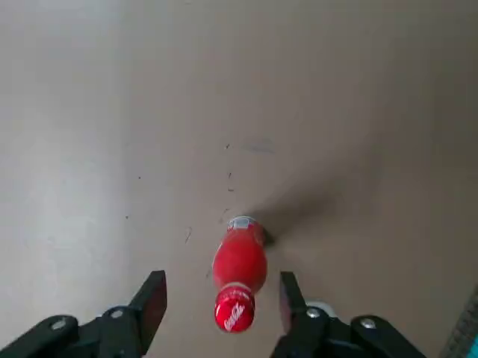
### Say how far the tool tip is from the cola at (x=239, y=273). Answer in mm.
The cola at (x=239, y=273) lies roughly 73 mm from the fingertips.

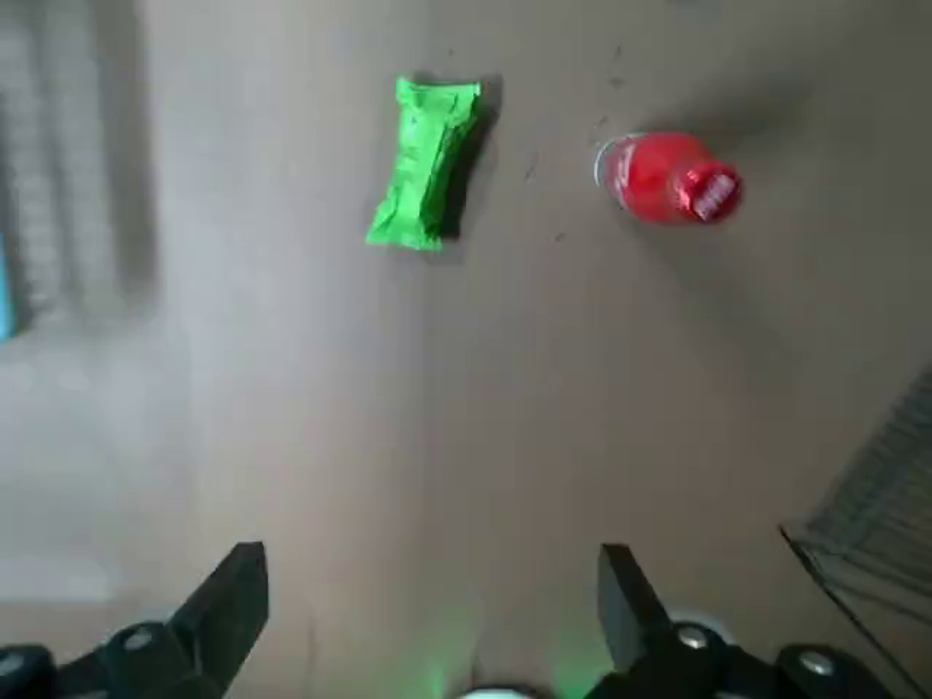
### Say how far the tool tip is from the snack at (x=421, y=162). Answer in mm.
The snack at (x=421, y=162) lies roughly 301 mm from the fingertips.

